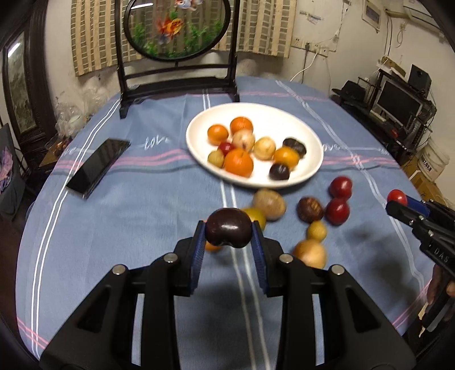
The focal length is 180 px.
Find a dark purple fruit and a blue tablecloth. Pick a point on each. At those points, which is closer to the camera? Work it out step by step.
Dark purple fruit: at (228, 227), depth ≈ 10.8 cm
Blue tablecloth: at (142, 205), depth ≈ 22.3 cm
Depths: 10.8 < 22.3
Closer: dark purple fruit
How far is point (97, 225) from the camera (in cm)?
19.1
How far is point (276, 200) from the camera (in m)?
0.21
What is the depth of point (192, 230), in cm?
20.4
